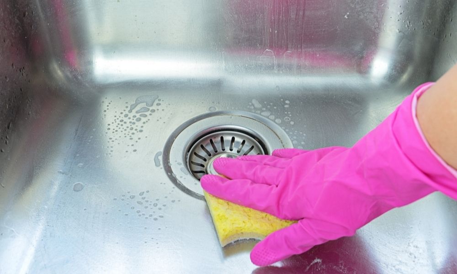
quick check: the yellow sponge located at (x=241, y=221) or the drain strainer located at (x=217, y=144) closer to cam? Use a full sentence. Depth-wise, of the yellow sponge located at (x=241, y=221) and the drain strainer located at (x=217, y=144), the nearer is the yellow sponge.
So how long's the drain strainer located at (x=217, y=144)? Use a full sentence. The longest measurement of the drain strainer located at (x=217, y=144) is around 10.7 centimeters.
